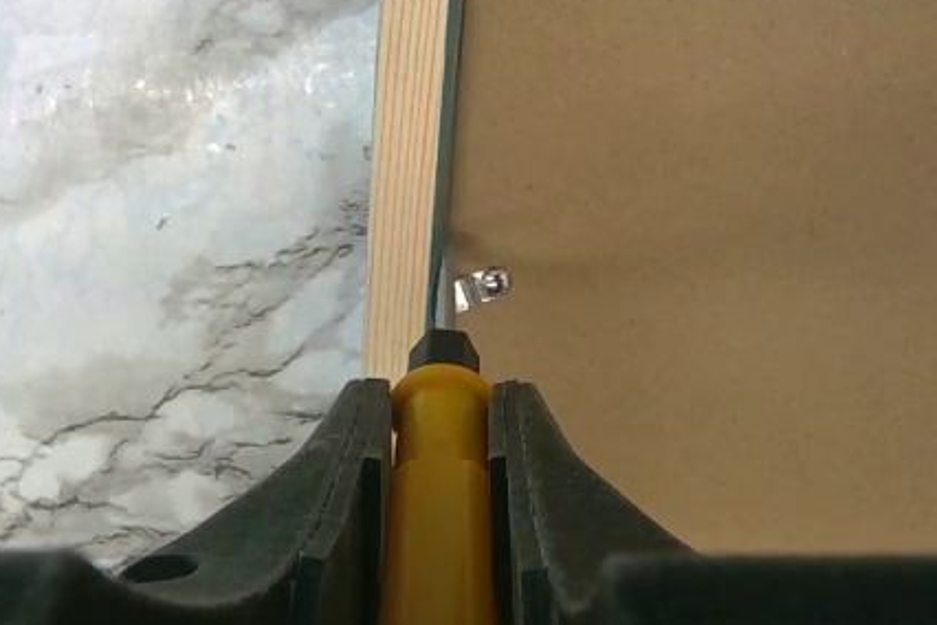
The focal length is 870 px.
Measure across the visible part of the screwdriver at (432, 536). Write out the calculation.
Physical size ≈ 1.3 cm
Edge pixels: (386, 536), (491, 536)
Size in the image = 491 - 386 = 105 px
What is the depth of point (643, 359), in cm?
21.2
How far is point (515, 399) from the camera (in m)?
0.129
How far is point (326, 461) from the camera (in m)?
0.103
